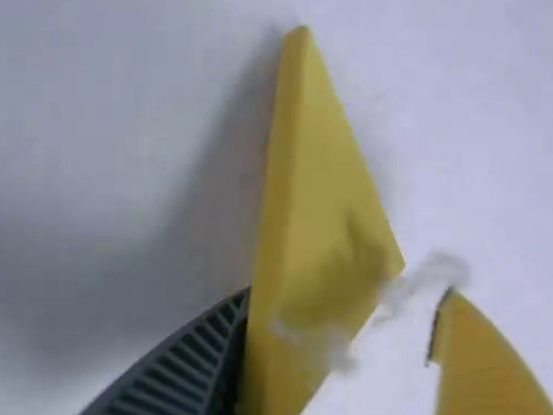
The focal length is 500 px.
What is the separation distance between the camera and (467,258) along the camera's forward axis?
0.156 meters

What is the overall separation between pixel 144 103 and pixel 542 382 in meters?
0.159

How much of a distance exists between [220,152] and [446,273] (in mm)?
80

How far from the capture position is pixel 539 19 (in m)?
0.166

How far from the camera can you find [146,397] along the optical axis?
3.50 inches

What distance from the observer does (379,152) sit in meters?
0.140

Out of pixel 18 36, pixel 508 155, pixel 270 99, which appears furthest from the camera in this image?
pixel 508 155

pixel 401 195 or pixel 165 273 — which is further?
pixel 401 195

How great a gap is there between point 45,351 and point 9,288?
15 millimetres

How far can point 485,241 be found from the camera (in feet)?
0.520

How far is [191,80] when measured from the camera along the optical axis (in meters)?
0.117

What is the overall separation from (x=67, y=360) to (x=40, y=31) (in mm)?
67

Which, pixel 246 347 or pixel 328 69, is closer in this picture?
pixel 246 347

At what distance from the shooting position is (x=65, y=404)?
0.347 feet

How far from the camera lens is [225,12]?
12.0 cm

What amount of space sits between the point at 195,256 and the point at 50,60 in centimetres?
5.1

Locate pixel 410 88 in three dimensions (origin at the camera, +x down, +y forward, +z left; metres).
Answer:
(-0.034, 0.144, -0.039)

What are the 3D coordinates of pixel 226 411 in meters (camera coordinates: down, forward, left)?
(0.039, 0.097, 0.010)

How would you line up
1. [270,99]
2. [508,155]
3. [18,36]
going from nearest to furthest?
[18,36], [270,99], [508,155]

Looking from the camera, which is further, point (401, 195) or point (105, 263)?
point (401, 195)

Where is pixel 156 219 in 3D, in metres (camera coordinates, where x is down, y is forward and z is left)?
(0.003, 0.114, 0.027)

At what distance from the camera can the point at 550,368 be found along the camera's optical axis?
0.569ft

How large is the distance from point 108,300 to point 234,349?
2.9cm
